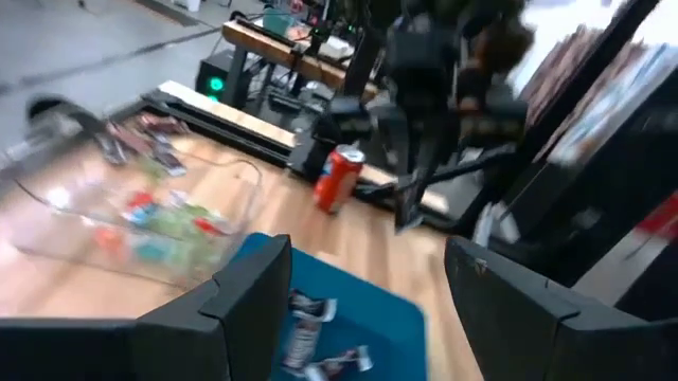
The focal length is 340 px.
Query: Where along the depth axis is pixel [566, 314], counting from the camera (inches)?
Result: About 2.4 in
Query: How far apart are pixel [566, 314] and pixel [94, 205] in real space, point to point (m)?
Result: About 0.536 m
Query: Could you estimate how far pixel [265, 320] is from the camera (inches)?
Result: About 3.1 in
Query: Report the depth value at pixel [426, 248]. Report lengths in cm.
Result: About 71.1 cm
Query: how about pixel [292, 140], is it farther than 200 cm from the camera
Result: Nope
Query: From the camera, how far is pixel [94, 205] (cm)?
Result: About 45.1 cm
